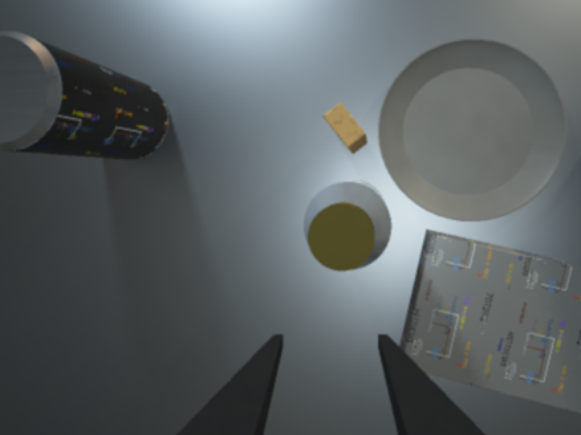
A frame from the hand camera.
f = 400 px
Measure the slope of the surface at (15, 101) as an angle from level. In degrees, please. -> 0
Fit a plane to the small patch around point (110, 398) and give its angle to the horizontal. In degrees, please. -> 0
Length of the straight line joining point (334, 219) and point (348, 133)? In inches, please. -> 3.4
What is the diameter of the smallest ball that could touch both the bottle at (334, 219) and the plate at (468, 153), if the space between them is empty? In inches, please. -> 0.5
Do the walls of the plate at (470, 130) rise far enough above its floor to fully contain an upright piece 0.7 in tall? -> no
